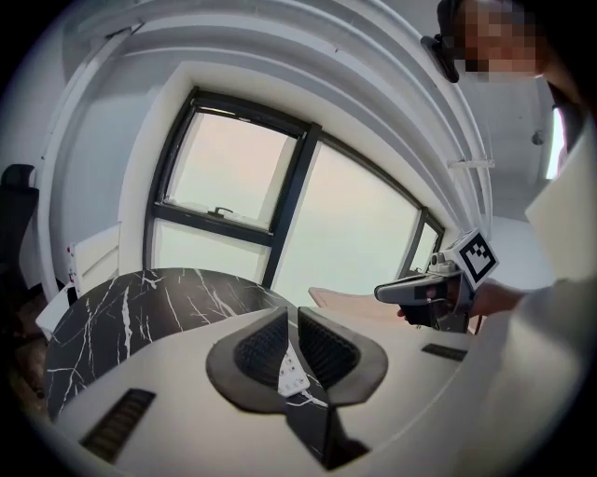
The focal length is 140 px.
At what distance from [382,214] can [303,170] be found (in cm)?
91.4

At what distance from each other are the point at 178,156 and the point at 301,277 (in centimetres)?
128.9

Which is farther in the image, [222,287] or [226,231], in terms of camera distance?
[226,231]

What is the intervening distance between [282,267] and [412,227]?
1613mm

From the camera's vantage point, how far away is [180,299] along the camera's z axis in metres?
0.37

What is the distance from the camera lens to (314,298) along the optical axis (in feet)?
2.13

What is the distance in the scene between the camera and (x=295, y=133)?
84.3 centimetres

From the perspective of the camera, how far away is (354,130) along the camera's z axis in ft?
2.51

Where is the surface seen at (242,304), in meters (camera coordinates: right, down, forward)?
(-0.196, 0.245, 0.476)

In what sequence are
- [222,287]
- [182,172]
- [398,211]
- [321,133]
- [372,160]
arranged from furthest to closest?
[398,211] → [372,160] → [321,133] → [182,172] → [222,287]

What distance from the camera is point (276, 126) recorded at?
79.7 centimetres

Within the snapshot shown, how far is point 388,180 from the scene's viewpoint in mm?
1140

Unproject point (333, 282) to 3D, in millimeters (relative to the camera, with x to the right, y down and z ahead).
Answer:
(345, 414, 1246)

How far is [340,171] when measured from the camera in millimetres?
1056

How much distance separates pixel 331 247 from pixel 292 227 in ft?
1.25

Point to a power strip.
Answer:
[290, 374]

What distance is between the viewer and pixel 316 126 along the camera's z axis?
84.3cm

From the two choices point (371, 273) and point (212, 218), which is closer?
point (212, 218)
